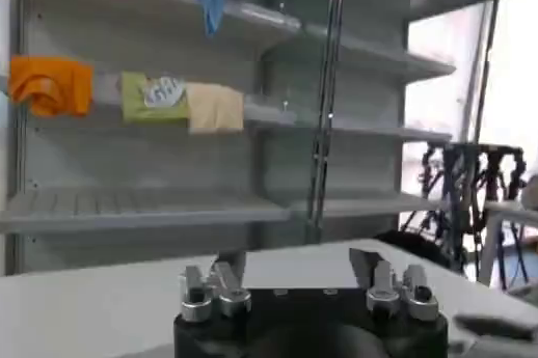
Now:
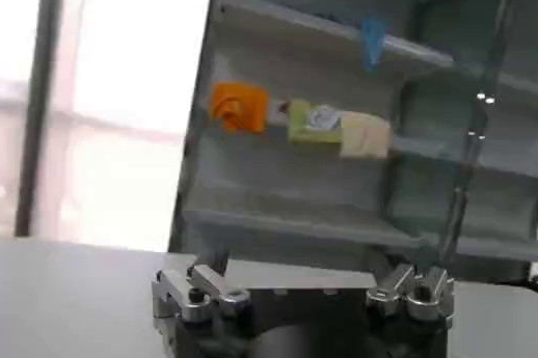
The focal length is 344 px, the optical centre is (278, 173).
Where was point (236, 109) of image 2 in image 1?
[46, 88]
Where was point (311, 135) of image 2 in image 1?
[151, 113]
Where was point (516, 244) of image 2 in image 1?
[384, 199]
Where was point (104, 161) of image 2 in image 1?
out of view
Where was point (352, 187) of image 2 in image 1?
[223, 167]
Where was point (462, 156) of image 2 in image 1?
[318, 121]
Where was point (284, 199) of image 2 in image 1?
[145, 191]
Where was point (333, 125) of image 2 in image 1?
[178, 99]
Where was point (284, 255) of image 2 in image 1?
[156, 252]
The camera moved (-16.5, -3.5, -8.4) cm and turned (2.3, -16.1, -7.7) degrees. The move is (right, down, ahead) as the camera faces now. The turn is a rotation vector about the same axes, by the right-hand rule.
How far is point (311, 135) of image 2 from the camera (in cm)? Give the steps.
In image 1: (151, 113)
Lens distortion: small
Corrected for the turn = (151, 113) rotated by (-2.3, 16.1, 7.7) degrees = (261, 121)
Disparity in x = 261 - 311 = -50 px
Pixels from centre = 261 - 278 = -17 px
Depth = (focal length * move right - pixels from centre * move ahead) / disparity = (344 * (-16.5) - (-17) * (-8.4)) / (-50) = (-5676 - 142.8) / (-50) = -5818.8 / (-50) = 116.4 cm
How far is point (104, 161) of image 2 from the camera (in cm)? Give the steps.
In image 1: out of view, so can't triangulate
Estimated depth ≈ 161.0 cm
